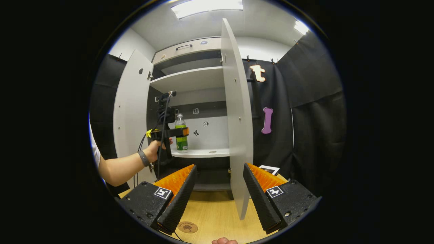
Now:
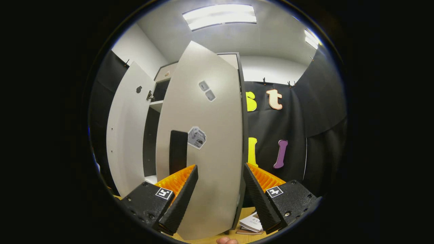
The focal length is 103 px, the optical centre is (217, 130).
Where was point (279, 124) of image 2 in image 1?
[263, 94]
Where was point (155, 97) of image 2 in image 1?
[154, 76]
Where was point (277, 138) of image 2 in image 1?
[262, 106]
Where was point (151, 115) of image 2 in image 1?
[151, 91]
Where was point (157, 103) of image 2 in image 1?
[155, 81]
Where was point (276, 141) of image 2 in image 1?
[261, 108]
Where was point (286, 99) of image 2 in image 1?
[269, 73]
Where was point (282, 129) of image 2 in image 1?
[266, 98]
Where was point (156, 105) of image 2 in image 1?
[154, 83]
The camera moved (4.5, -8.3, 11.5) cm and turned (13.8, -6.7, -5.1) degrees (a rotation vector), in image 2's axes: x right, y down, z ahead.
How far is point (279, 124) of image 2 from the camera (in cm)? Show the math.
In image 1: (263, 94)
Lens distortion: too large to triangulate
Estimated depth ≈ 75.0 cm
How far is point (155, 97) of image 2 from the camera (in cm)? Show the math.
In image 1: (154, 76)
Lens distortion: too large to triangulate
Estimated depth ≈ 52.8 cm
